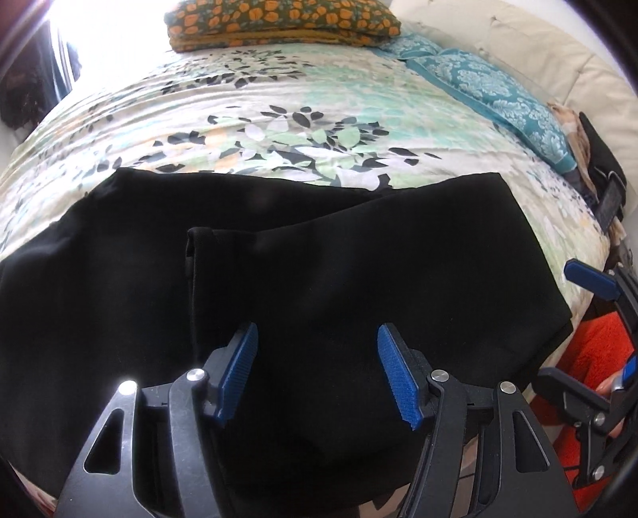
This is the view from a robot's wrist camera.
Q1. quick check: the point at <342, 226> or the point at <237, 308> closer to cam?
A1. The point at <237, 308>.

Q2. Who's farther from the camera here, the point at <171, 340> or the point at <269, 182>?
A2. the point at <269, 182>

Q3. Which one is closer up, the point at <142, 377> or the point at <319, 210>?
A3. It's the point at <142, 377>.

